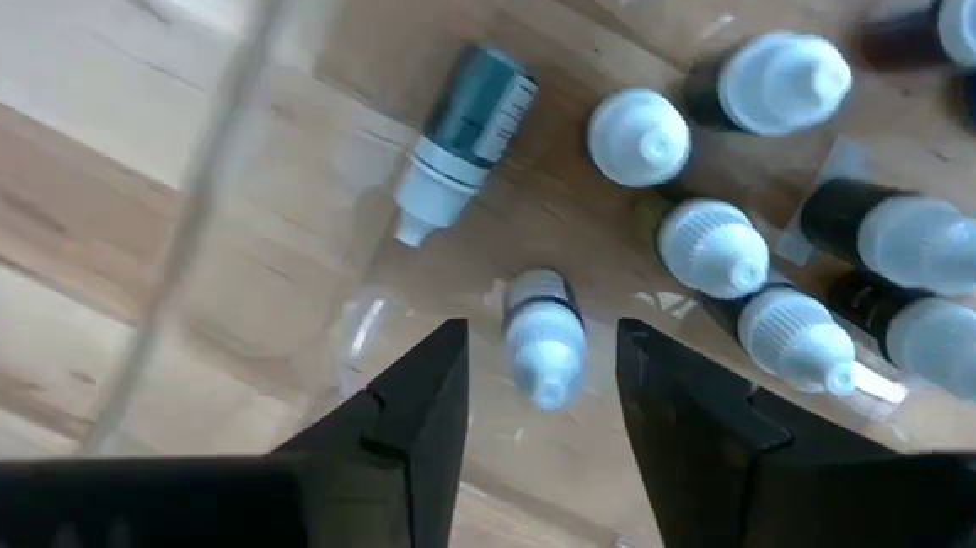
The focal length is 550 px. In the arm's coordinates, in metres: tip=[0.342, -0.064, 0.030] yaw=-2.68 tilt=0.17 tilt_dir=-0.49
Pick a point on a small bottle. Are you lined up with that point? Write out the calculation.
Small bottle: pixel (541, 333)
Where the gripper would land: (547, 339)
Error right in the image ≈ -0.001 m
Error up in the image ≈ 0.003 m
Image right, in the arm's axes = (cos(yaw), sin(yaw)) = (cos(-2.68), sin(-2.68)) = (-0.895, -0.445)
Image up, in the arm's axes = (-sin(yaw), cos(yaw)) = (0.445, -0.895)
Move = error right × image right + error up × image up = -0.001 × (-0.895, -0.445) + 0.003 × (0.445, -0.895) = (0.002, -0.002) m
Goal = tip + move = (0.342, -0.064) + (0.002, -0.002) = (0.344, -0.066) m
Distance to move = √(0.002² + (-0.002)²) = 0.003 m
Lined up (within 0.02 m)? 0.003 < 0.02, so yes
